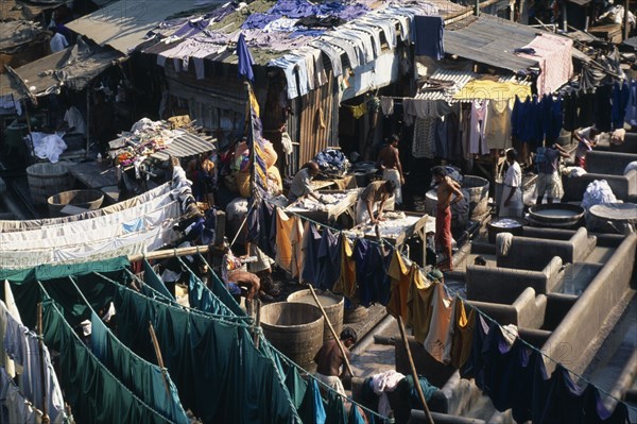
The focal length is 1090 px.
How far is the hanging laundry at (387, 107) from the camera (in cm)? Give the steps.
Endpoints: (387, 96), (387, 116)
True span ≈ 37.7 cm
Apparent span = 116 - 96 = 20 px
Depth = focal length × true span / apparent span = 1090 × 37.7 / 20 = 2054.7 cm
